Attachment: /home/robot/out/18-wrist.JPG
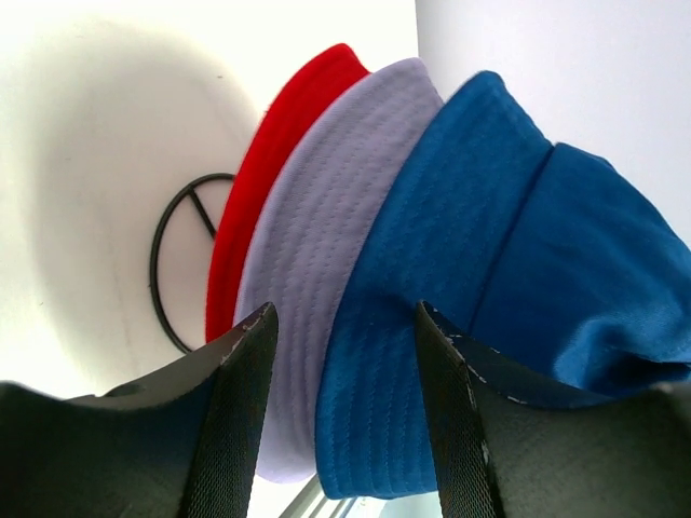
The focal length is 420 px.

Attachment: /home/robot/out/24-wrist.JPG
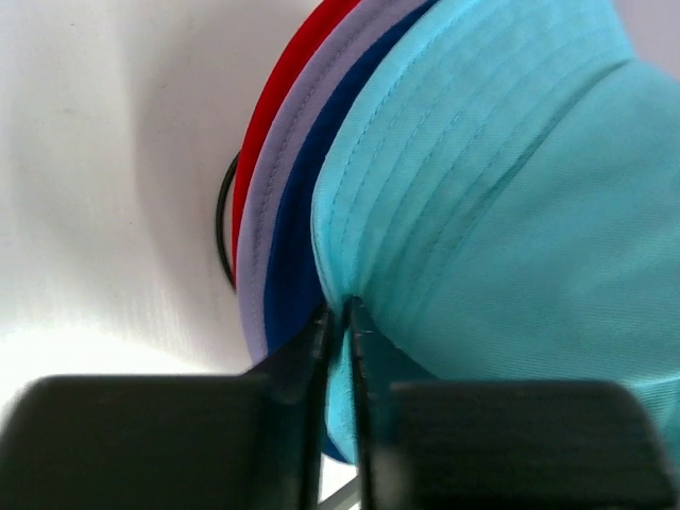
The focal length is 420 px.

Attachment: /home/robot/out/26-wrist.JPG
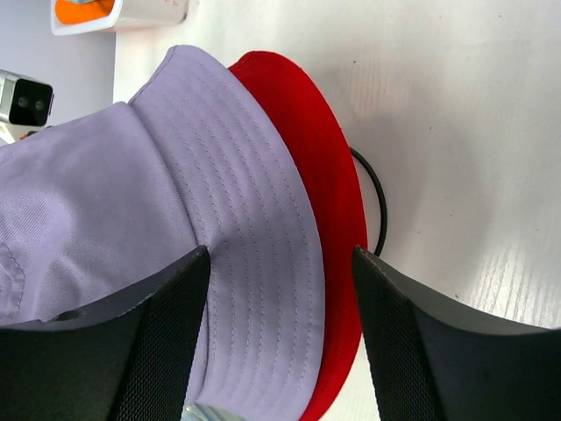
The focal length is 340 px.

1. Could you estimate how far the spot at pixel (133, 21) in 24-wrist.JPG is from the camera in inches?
7.9 inches
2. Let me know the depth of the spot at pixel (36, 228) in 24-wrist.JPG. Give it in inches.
7.2 inches
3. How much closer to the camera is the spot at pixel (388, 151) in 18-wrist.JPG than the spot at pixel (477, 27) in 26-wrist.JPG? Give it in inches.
2.5 inches
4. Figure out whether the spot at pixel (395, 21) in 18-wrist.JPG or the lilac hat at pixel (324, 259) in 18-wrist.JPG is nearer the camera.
The lilac hat at pixel (324, 259) in 18-wrist.JPG
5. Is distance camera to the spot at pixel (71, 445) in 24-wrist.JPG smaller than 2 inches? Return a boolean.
True
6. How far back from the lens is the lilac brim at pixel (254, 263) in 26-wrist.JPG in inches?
6.1 inches
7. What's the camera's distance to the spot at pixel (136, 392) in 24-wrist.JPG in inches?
1.3 inches
